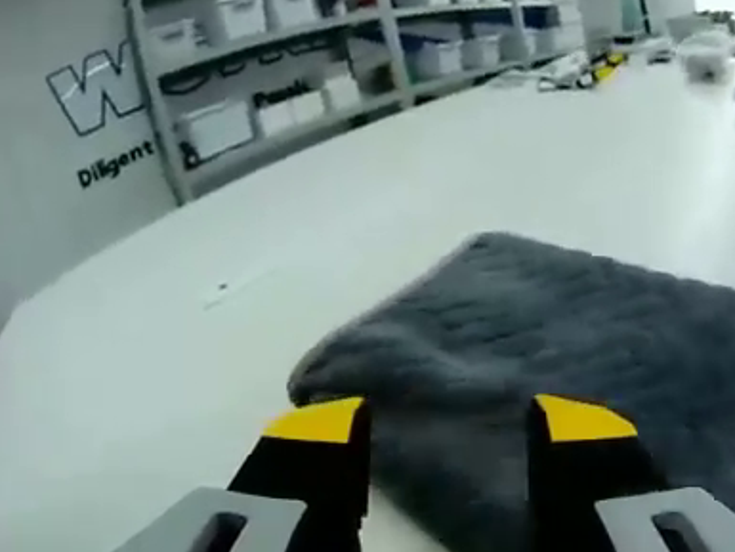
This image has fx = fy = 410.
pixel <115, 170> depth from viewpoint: 2.17 meters
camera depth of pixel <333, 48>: 2.77 meters
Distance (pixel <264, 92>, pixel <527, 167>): 2.59 meters
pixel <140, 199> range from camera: 2.32 meters
